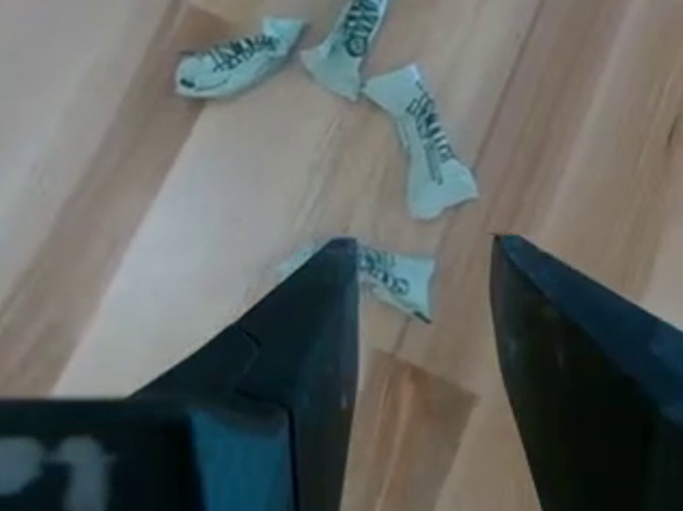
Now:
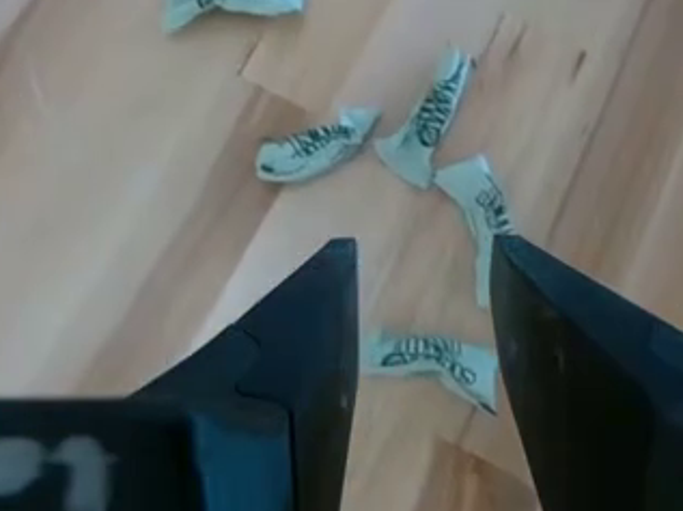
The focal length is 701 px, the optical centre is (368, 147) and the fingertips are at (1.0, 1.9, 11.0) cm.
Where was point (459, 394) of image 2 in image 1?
[393, 304]
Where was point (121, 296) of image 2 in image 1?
[39, 222]
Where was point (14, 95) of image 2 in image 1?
out of view
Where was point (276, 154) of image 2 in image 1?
[197, 68]
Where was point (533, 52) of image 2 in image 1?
out of view
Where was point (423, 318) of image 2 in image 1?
[356, 229]
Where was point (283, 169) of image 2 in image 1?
[205, 83]
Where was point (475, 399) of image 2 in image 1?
[409, 309]
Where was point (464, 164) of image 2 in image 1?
[394, 74]
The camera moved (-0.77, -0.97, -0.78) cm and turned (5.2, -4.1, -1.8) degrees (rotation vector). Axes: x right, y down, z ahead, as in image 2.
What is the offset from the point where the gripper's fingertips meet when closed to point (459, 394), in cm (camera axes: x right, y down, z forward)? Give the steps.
Same point in image 1: (393, 304)
Lens distortion: small
Corrected for the turn = (393, 304) rotated by (-5.2, 4.1, 1.8) degrees = (439, 375)
Disparity in x = 439 - 459 = -20 px
Pixels from centre = 439 - 368 = 71 px
Depth = (focal length · move right - pixels from centre · move ahead) / disparity = (701 · (-0.77) - 71 · (-0.78)) / (-20) = (-539.77 - (-55.38)) / (-20) = -484.39 / (-20) = 24.2 cm
Right of the camera = (x - centre x) · depth / focal length = (459 - 368) · 24.2 / 701 = 3.1 cm
Down from the camera = (y - centre y) · depth / focal length = (394 - 147) · 24.2 / 701 = 8.5 cm
From the fingertips = (right, down, depth) - fingertips = (3.1, 8.5, 24.2) - (1.0, 1.9, 11.0) = (2.1, 6.6, 13.2) cm
Between the fingers? no
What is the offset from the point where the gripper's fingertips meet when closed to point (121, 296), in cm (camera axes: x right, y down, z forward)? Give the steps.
Same point in image 1: (39, 222)
Lens distortion: small
Corrected for the turn = (39, 222) rotated by (-5.2, 4.1, 1.8) degrees = (91, 274)
Disparity in x = 91 - 121 = -30 px
Pixels from centre = 91 - 368 = -277 px
Depth = (focal length · move right - pixels from centre · move ahead) / disparity = (701 · (-0.77) - (-277) · (-0.78)) / (-30) = (-539.77 - 216.06) / (-30) = -755.83 / (-30) = 25.2 cm
Right of the camera = (x - centre x) · depth / focal length = (121 - 368) · 25.2 / 701 = -8.9 cm
Down from the camera = (y - centre y) · depth / focal length = (296 - 147) · 25.2 / 701 = 5.4 cm
From the fingertips = (right, down, depth) - fingertips = (-8.9, 5.4, 25.2) - (1.0, 1.9, 11.0) = (-9.9, 3.5, 14.2) cm
Between the fingers? no
